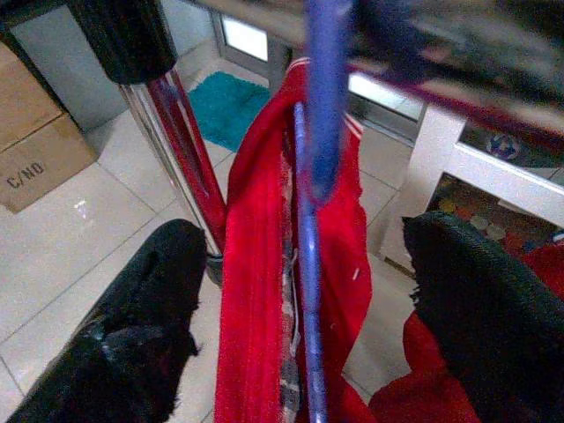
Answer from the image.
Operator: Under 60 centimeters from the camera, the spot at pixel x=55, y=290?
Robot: No.
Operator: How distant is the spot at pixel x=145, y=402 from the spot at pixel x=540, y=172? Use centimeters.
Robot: It's about 63.6 centimeters.
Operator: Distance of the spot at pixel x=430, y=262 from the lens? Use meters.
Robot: Maybe 0.090 meters.
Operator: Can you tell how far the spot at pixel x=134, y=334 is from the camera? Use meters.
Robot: The camera is 0.062 meters from the spot at pixel x=134, y=334.
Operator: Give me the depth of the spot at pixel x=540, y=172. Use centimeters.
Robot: Somewhere near 53.5 centimeters.
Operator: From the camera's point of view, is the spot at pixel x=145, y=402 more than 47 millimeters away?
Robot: Yes.
